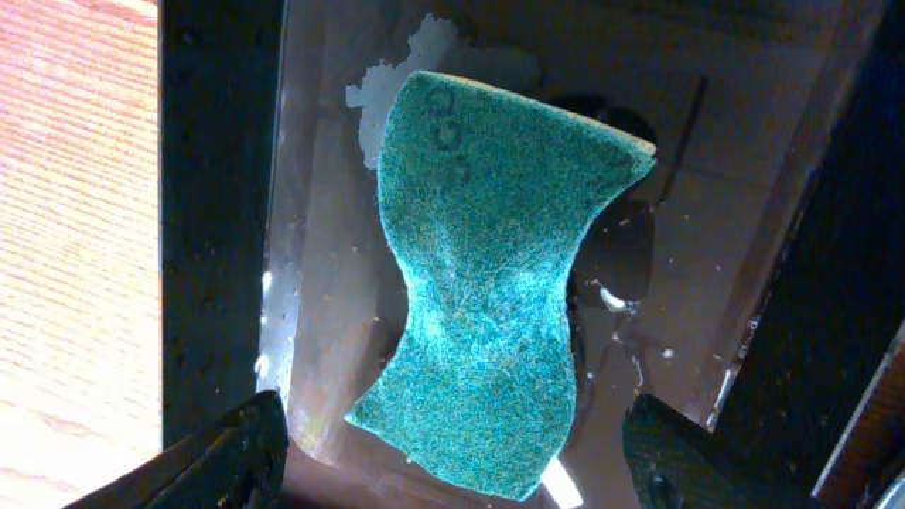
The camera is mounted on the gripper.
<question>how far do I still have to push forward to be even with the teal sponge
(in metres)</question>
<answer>0.04 metres</answer>
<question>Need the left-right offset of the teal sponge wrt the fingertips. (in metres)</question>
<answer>Right by 0.01 metres</answer>
